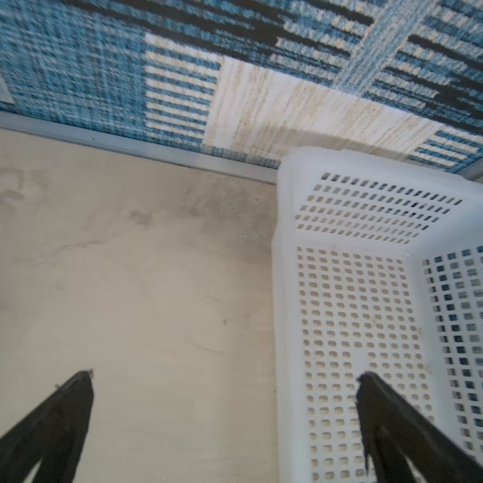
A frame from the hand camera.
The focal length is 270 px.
Q1. Determine whether the white basket at (411, 294) is within 20 cm of the end-effector fingertips.
A1. No

